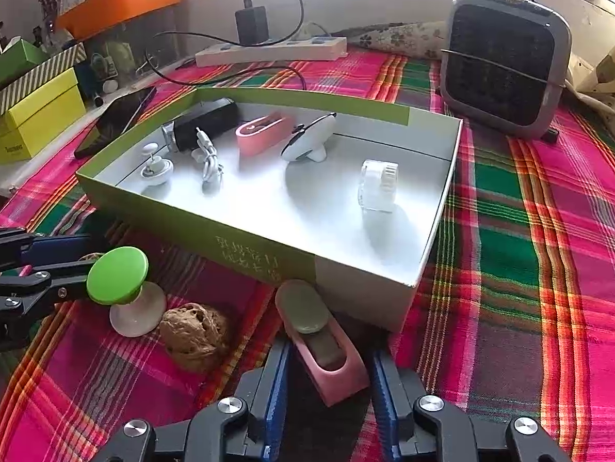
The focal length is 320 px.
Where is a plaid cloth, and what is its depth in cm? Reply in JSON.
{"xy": [561, 306], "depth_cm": 13.3}
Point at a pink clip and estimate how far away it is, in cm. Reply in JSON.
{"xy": [257, 136], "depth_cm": 21.3}
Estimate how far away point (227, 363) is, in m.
0.127
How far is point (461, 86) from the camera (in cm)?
24.0
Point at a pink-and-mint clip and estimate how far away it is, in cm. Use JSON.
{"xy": [335, 366], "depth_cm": 10.8}
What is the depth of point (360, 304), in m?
0.124
